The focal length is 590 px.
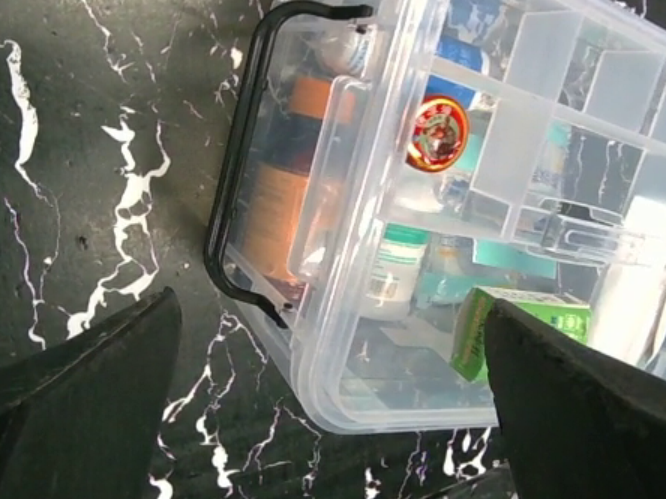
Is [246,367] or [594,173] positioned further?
[246,367]

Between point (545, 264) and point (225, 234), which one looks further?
point (545, 264)

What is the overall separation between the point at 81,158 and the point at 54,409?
18.9cm

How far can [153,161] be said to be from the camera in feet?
0.867

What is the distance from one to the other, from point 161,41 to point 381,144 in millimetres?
133

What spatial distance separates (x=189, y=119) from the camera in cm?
26.5

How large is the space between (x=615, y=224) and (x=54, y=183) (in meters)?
0.235

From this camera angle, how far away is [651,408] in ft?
0.252

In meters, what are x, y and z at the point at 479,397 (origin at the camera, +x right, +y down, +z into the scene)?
(0.056, 0.057, 0.227)

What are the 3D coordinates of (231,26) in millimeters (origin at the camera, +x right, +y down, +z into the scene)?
(-45, -100, 261)

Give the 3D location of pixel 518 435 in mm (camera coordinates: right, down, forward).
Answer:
(37, 37, 119)

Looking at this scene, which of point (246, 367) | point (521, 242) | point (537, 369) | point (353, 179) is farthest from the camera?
point (246, 367)

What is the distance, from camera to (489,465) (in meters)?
0.442

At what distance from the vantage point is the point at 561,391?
0.317 ft

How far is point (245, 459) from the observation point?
1.110 ft

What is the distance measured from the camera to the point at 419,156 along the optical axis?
0.197 m

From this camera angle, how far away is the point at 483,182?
8.14 inches

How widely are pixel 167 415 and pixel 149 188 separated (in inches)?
4.78

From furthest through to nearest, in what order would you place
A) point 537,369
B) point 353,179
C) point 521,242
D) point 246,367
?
point 246,367 → point 521,242 → point 353,179 → point 537,369

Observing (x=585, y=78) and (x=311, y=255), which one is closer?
(x=311, y=255)

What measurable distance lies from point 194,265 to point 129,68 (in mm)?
96

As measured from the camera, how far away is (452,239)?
0.219 meters

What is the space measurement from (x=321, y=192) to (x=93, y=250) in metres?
0.137
